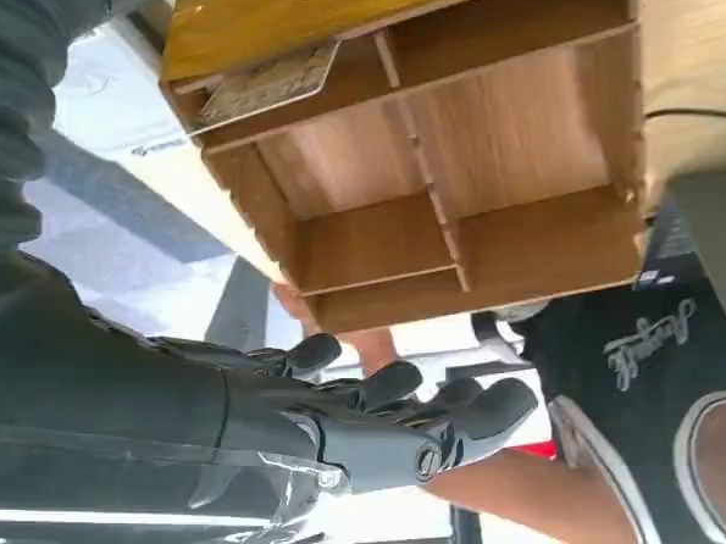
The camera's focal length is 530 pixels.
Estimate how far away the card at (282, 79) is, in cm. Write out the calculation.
Physical span ≈ 5.4 cm
Edges: (201, 108), (331, 63)
Span in the image = sqrt((331 - 201)^2 + (108 - 63)^2) = 138 px
Depth = focal length * physical span / span in the image = 530 * 5.4 / 138 = 20.7 cm
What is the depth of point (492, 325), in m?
1.10
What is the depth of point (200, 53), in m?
0.24
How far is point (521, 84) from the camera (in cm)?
27.5
